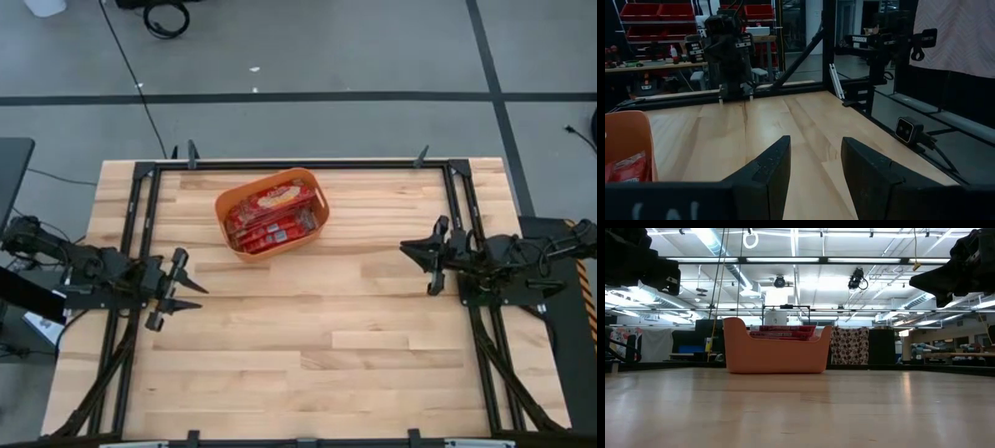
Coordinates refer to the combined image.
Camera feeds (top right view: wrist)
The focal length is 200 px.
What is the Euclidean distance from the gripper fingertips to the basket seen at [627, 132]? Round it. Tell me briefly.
From the fingertips, the distance to the basket seen at [627, 132] comes to 38 cm.
